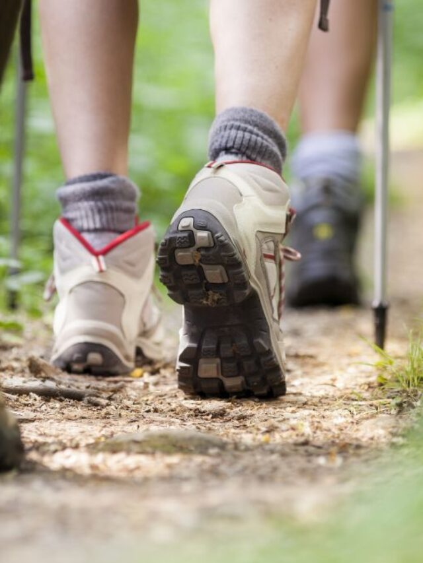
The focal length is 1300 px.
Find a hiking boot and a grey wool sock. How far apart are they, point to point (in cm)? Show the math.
Hiking boot: at (229, 280), depth ≈ 122.8 cm
Grey wool sock: at (99, 206), depth ≈ 146.6 cm
Difference across the image ≈ 16.6 cm
Depth difference = 146.6 - 122.8 = 23.8 cm
Straight-line distance = √(difference across the image² + depth difference²) = √(16.6² + 23.8²) = 29.0 cm
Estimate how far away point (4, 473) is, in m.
1.012
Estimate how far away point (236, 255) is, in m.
1.214
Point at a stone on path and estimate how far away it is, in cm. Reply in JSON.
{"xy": [162, 443], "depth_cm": 108.6}
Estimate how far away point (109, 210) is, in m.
1.472
